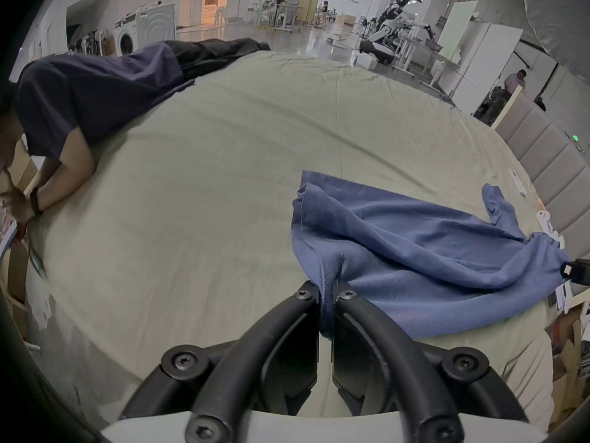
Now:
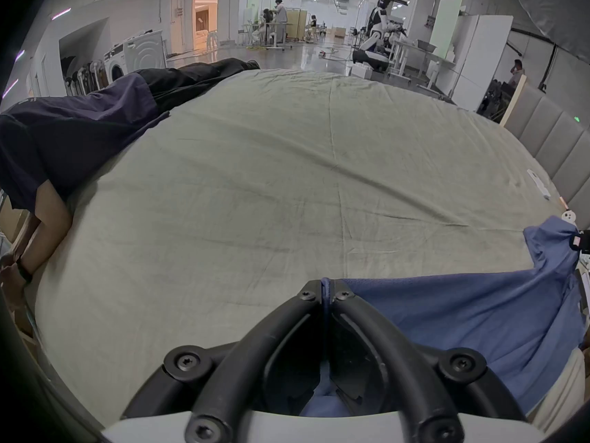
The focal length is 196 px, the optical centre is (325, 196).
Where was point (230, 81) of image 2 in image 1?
[247, 60]
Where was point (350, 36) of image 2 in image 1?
[359, 25]
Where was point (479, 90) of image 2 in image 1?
[480, 94]
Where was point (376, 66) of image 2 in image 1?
[382, 58]
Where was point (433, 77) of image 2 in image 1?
[437, 75]
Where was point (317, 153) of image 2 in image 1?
[325, 127]
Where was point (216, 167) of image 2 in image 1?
[245, 128]
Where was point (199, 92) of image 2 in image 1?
[219, 67]
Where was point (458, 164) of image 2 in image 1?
[440, 151]
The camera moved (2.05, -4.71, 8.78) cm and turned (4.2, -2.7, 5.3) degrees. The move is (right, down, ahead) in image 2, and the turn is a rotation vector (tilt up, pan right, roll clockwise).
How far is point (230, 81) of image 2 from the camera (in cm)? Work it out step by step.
In image 1: (247, 60)
Lens distortion: too large to triangulate
Estimated depth ≈ 59.0 cm
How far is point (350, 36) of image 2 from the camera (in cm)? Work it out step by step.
In image 1: (359, 25)
Lens distortion: too large to triangulate
Estimated depth ≈ 480.7 cm
